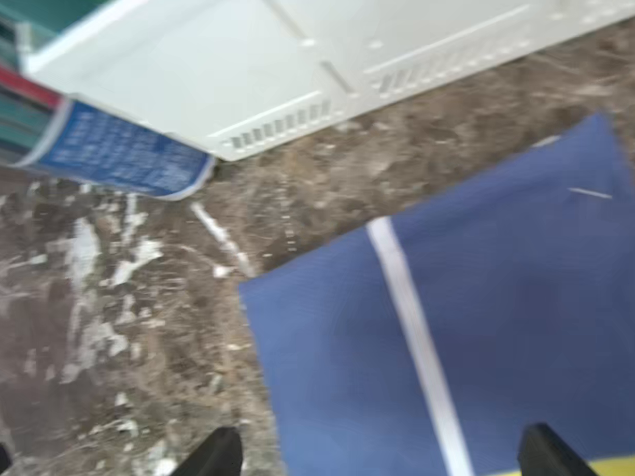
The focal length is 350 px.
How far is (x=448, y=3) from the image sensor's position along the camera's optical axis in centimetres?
10.7

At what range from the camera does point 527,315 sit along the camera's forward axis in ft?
0.389

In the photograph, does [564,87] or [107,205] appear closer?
[564,87]

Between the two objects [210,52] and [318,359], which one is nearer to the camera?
[210,52]

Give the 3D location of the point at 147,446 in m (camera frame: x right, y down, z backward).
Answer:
(-0.096, 0.114, -0.219)

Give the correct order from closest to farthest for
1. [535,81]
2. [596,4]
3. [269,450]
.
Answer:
[596,4] < [535,81] < [269,450]

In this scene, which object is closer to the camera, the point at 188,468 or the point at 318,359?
the point at 188,468

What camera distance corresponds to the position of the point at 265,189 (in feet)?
0.630

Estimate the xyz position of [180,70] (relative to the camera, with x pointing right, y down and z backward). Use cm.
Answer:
(-4.5, -5.3, -13.0)

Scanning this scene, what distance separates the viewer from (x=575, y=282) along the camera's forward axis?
0.112 metres

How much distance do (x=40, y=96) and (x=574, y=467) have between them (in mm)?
192

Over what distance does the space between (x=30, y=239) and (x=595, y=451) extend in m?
0.367

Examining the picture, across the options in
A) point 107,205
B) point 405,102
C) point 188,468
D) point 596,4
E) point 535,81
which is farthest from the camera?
point 107,205

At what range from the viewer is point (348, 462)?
0.146 meters

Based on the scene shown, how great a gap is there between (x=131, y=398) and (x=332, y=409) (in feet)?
0.468

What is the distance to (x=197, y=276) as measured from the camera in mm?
211

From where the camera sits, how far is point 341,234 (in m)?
0.167

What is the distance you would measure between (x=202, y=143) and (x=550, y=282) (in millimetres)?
165

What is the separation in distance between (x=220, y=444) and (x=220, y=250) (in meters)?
0.126

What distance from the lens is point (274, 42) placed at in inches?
4.69

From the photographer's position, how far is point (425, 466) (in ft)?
0.429

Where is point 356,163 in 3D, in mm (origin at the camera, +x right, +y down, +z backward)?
(20, -33, -166)

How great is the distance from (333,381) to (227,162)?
0.125 m
